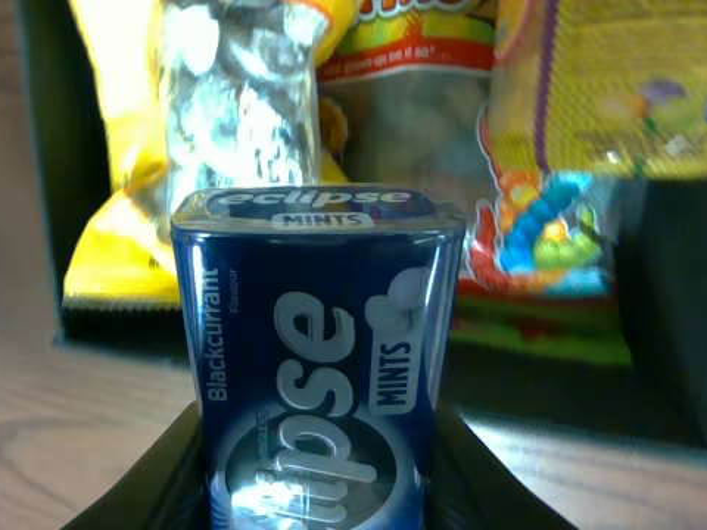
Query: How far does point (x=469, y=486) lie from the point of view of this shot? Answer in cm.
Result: 6.4
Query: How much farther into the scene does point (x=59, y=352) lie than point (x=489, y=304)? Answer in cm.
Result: 8.9
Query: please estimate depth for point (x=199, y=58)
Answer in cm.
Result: 12.7
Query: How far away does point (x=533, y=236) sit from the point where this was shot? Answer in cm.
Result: 15.9
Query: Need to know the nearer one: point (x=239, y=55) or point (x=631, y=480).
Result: point (x=239, y=55)
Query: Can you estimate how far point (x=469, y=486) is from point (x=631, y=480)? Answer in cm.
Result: 18.9
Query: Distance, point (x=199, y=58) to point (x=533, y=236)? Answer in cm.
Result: 11.5
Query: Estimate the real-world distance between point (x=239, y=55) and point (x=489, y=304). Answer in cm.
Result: 11.6
